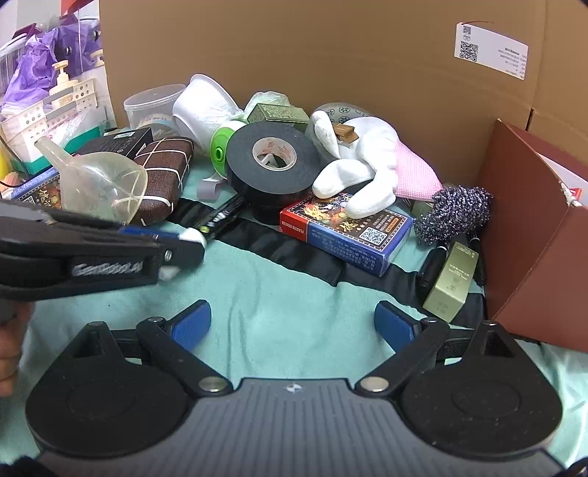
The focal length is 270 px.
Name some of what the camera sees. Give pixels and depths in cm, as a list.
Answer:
- dark red box (533, 235): 11.9 cm
- cardboard wall (331, 55): 23.9 cm
- black tape roll (274, 161): 21.4 cm

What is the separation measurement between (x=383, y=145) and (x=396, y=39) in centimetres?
11.7

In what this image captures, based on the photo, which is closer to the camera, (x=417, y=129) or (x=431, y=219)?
(x=431, y=219)

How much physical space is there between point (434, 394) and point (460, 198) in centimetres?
18.8

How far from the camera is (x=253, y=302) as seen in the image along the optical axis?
16.7 centimetres

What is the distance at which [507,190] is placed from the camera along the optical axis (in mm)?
169

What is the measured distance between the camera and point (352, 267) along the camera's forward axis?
0.19 m

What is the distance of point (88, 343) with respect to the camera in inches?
2.64

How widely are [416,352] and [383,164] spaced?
18.4 centimetres

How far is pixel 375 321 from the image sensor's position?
0.478ft

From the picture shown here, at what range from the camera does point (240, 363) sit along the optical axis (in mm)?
136

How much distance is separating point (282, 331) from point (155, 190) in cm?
15.5

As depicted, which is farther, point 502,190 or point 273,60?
point 273,60

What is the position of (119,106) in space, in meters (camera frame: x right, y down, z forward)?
(-0.346, -0.269, 0.399)

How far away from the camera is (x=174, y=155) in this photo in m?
0.25

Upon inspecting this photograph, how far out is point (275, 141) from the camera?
0.713 ft

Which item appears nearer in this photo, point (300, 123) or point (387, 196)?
point (387, 196)

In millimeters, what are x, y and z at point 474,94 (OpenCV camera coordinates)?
(179, -152, 202)
